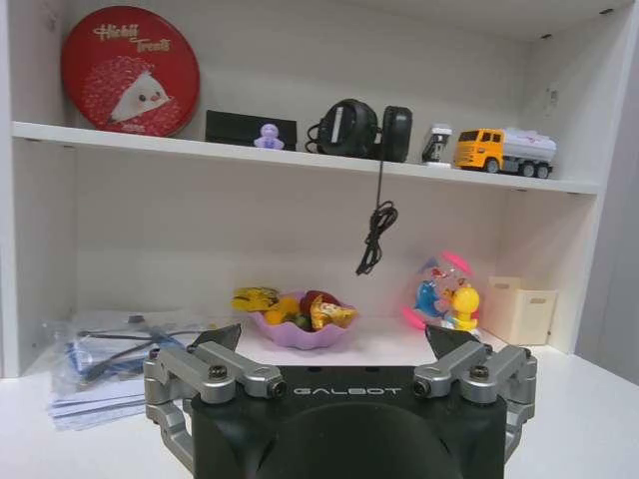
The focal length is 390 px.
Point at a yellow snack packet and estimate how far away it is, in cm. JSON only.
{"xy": [255, 297], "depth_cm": 74.9}
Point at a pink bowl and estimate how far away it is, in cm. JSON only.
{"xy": [301, 330], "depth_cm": 66.1}
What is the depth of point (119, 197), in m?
0.748
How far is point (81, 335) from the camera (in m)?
0.585
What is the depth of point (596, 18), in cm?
75.8
